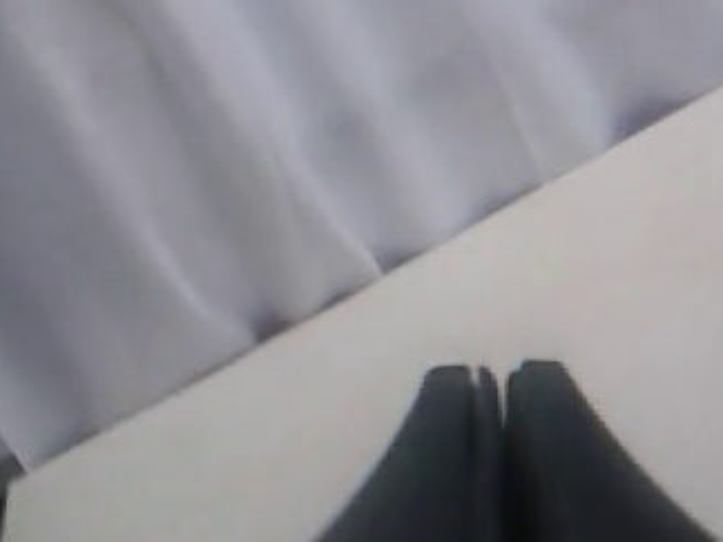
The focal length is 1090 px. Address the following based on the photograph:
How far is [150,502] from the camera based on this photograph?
2.257ft

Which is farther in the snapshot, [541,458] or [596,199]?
[596,199]

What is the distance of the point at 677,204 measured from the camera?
26.82 inches

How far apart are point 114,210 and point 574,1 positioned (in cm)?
33.7

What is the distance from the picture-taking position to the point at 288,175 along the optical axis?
2.412 feet

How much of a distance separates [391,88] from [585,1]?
0.494 feet

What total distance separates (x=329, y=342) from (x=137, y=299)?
5.07 inches

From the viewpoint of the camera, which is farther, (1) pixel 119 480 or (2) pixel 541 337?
(1) pixel 119 480

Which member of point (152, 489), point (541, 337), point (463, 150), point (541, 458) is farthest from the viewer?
point (463, 150)

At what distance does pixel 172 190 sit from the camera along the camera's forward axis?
72.4 centimetres

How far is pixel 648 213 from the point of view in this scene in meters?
0.687

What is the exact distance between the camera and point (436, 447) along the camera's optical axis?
9.6 centimetres

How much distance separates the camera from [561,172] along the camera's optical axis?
0.793 meters

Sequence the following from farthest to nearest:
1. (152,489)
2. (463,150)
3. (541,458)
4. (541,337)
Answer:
(463,150) → (152,489) → (541,337) → (541,458)

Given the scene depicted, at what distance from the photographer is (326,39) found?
71.3 cm

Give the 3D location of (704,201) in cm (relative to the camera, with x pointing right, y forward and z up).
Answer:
(21.4, 66.8, 4.3)

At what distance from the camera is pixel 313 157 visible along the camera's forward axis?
2.439 feet

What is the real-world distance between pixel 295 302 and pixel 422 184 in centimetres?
12.1

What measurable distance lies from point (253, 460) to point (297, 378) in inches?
2.85

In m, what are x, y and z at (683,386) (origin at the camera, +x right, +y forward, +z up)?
(0.159, 0.533, -0.058)

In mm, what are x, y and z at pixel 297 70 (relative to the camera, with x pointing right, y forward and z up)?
(-41, 717, 131)

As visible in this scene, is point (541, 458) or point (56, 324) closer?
point (541, 458)

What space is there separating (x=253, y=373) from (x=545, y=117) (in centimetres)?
27.0
